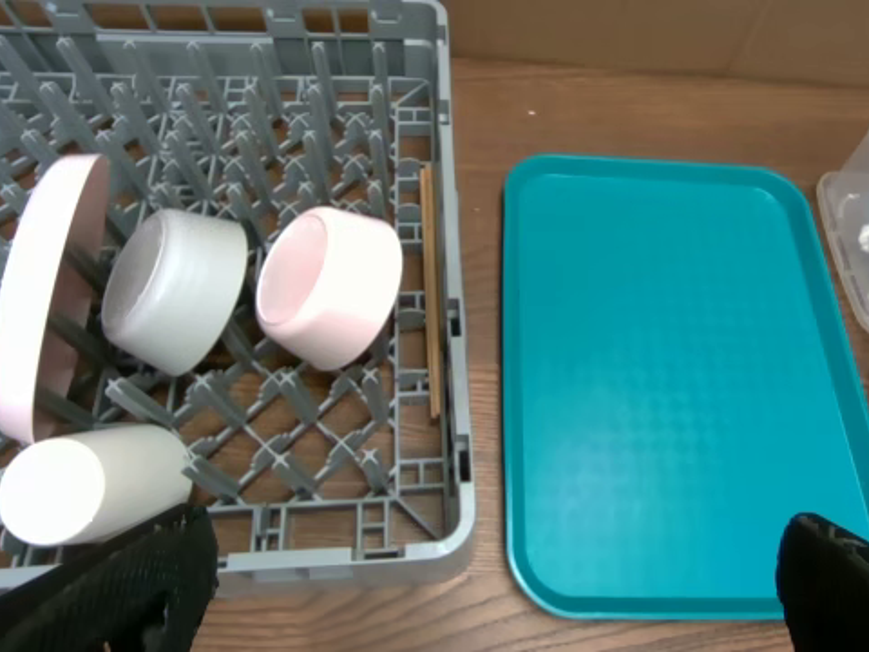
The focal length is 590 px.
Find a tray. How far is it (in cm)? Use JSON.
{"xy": [688, 422], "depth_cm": 47.7}
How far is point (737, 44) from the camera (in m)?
0.639
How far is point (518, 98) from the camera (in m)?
0.631
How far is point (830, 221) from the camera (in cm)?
57.6
